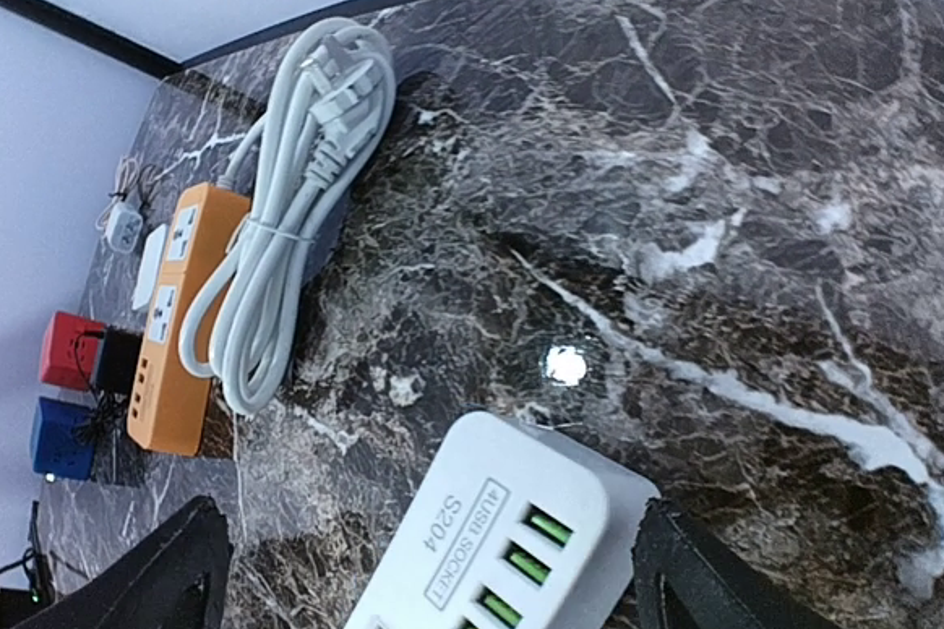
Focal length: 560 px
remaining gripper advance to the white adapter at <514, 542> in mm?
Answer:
About 8 millimetres along the axis.
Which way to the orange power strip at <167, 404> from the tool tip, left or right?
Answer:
Left, as far as I can tell.
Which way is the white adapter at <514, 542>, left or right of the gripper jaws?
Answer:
I'm going with right.
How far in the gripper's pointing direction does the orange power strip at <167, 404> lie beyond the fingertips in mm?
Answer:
149 millimetres in the pointing direction.
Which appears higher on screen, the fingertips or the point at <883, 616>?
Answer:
The fingertips are higher in the photo.
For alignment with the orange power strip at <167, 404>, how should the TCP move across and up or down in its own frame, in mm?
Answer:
Go 146 millimetres left and 107 millimetres down.
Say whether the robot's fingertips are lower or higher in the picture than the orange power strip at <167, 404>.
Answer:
The robot's fingertips are lower in the picture.
